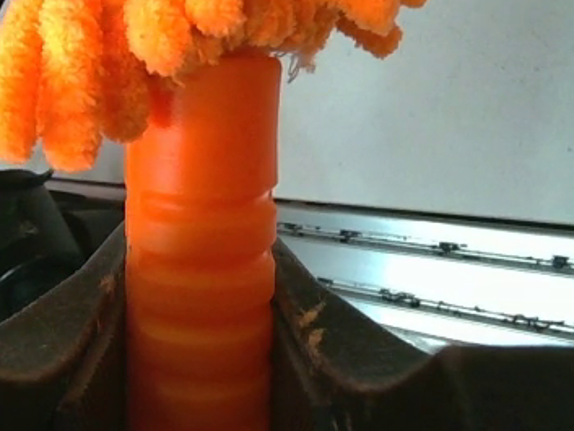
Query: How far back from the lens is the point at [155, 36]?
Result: 75mm.
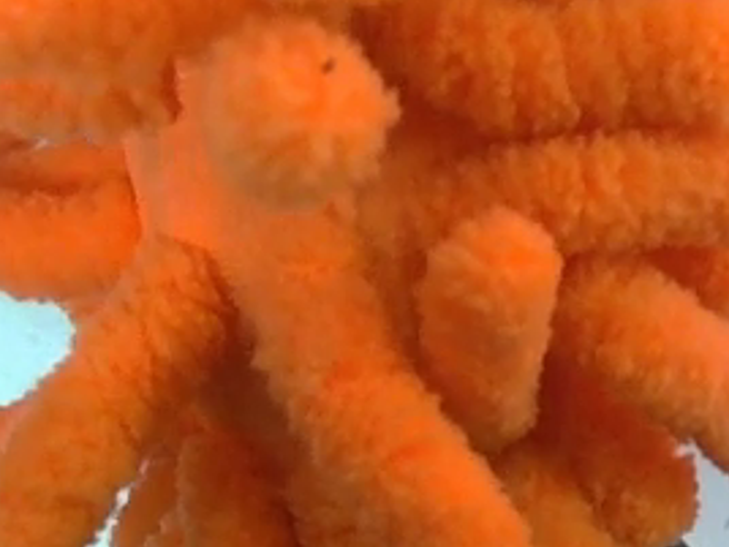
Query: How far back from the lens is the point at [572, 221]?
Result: 74mm.
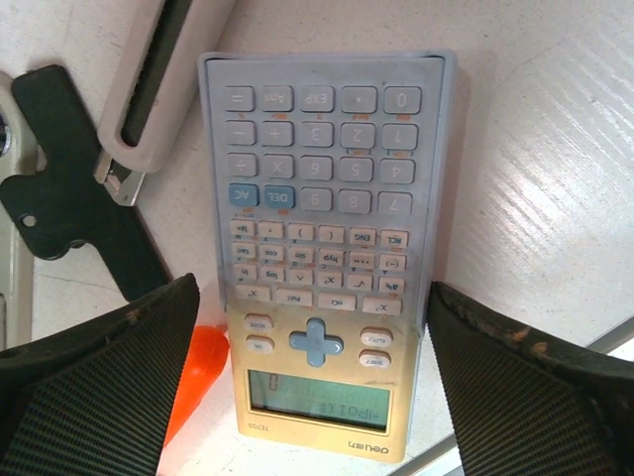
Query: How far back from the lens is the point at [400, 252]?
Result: 125mm.
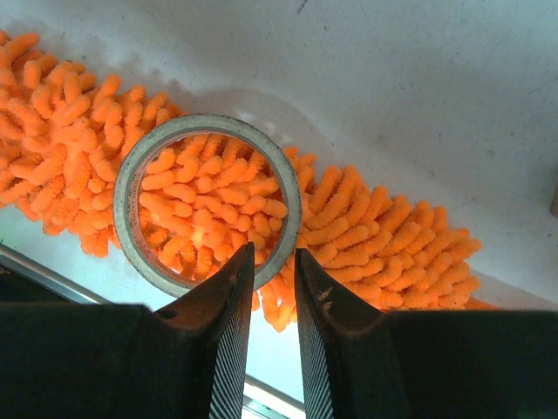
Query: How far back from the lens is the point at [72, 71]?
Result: 169mm.
